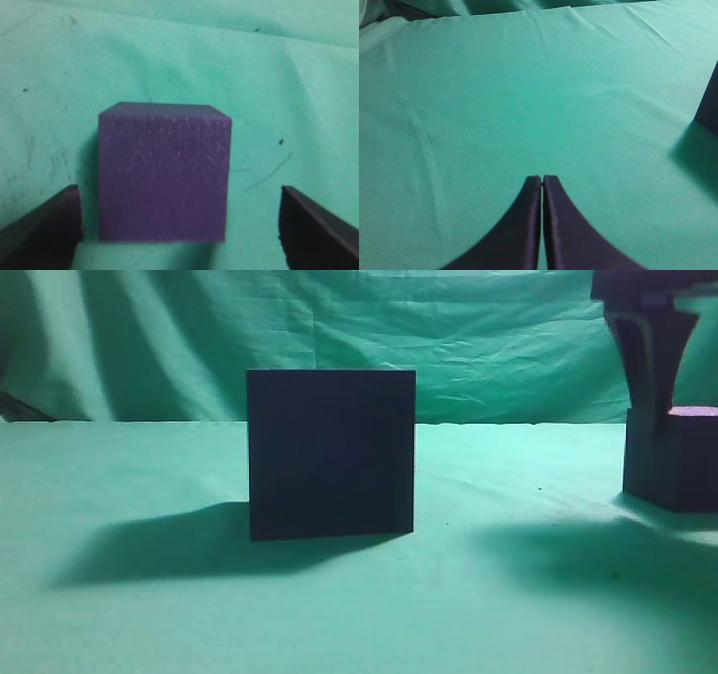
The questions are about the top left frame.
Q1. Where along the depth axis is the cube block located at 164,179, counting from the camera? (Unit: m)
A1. 0.120 m, roughly.

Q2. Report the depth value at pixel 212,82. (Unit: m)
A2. Close to 0.170 m.

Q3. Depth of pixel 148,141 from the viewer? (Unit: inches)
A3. 4.6 in from the camera.

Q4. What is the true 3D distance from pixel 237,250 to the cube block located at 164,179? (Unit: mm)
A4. roughly 101 mm

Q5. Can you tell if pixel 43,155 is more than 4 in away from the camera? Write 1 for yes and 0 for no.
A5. 1

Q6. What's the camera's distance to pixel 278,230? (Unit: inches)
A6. 3.9 in from the camera.

